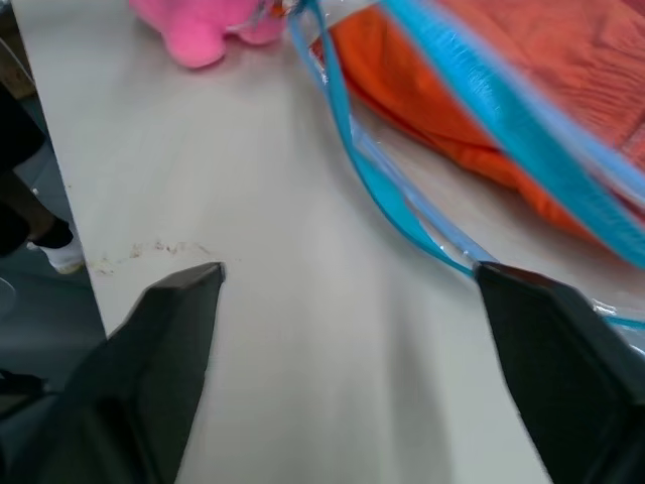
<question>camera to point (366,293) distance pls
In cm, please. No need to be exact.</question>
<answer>15 centimetres</answer>
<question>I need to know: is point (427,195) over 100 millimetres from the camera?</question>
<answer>yes</answer>
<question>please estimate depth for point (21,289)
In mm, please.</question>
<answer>322 millimetres</answer>
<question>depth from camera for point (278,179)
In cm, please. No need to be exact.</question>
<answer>19 centimetres</answer>
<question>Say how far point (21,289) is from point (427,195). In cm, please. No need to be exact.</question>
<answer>33 centimetres</answer>
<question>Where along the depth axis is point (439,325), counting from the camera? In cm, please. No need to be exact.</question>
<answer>14 centimetres</answer>
